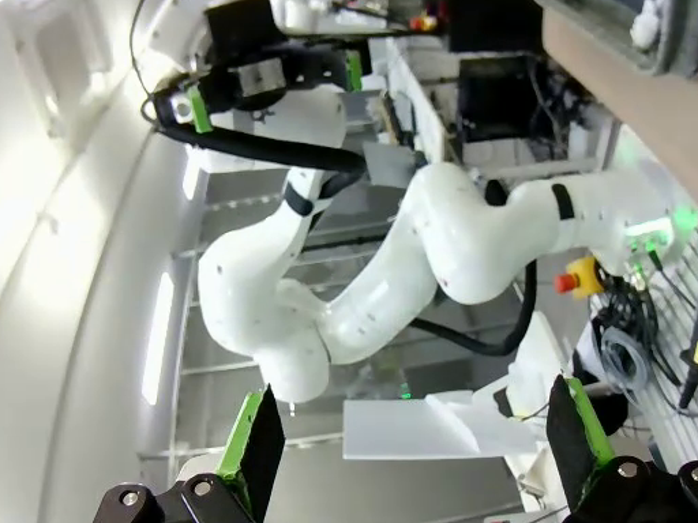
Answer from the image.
Is the surface at x=187, y=221 or is the surface at x=116, y=240 the farther one from the camera?
Answer:
the surface at x=187, y=221
Compute the norm of the vector from the surface at x=45, y=520 to the surface at x=236, y=100. [millimetres]
Answer:
about 2143 mm
does the surface at x=236, y=100 sit closer to the lens than the surface at x=631, y=162 does
(yes/no)
Answer:
yes
Give the depth of the surface at x=45, y=520 relative to the camera. [millimetres]
Answer:
about 1635 mm
